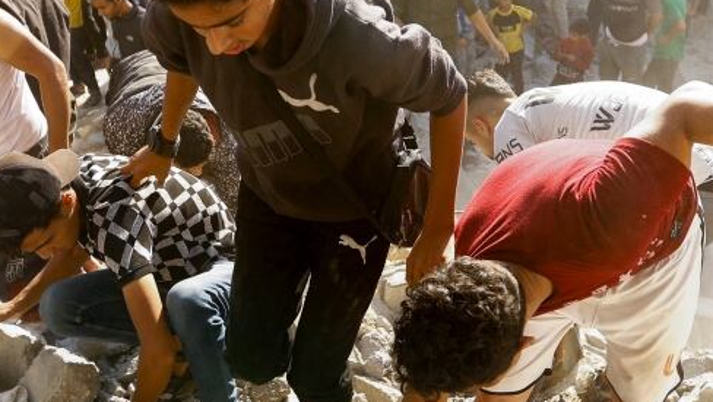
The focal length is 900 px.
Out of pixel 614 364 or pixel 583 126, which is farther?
pixel 583 126

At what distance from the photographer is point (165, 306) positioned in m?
2.87

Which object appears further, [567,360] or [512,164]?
[567,360]

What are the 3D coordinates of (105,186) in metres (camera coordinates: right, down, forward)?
(-0.81, -0.05, 2.87)

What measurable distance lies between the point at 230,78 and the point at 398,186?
54 cm

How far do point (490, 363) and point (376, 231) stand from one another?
1.93 ft

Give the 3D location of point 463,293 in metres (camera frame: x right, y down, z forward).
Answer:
(0.24, 0.21, 2.05)

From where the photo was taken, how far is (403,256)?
498 centimetres

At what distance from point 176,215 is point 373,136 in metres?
0.98

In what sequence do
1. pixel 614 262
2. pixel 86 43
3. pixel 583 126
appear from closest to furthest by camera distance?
pixel 614 262
pixel 583 126
pixel 86 43

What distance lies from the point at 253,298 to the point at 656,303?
114cm

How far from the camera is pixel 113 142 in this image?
3.90 meters

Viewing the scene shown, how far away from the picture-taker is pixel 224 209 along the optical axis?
3.22m

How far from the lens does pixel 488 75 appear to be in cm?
380

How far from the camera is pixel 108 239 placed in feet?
9.14

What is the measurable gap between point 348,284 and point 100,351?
4.68 ft

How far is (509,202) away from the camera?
2469 mm

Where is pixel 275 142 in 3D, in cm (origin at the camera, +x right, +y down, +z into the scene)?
(-21, -15, 233)

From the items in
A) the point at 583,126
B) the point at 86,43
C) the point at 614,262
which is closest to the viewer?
the point at 614,262

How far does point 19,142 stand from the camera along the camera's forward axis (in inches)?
139

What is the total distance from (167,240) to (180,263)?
3.7 inches

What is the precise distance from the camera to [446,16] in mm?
7036

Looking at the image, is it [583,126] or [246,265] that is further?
[583,126]
